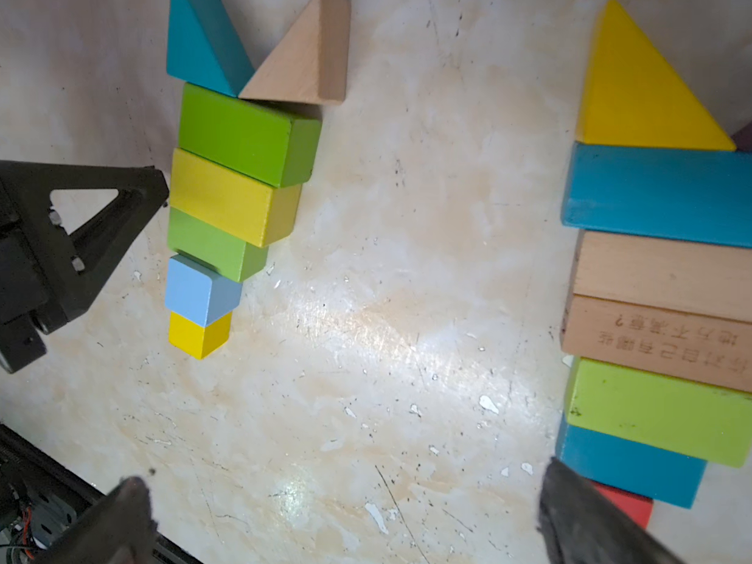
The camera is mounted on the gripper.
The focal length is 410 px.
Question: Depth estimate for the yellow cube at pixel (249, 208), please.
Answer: Around 19.6 cm.

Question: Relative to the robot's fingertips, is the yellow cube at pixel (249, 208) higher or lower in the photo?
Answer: Higher.

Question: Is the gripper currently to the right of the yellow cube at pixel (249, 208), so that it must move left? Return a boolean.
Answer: True

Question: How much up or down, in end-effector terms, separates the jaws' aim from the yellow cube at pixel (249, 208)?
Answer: Up: 2.3 cm.

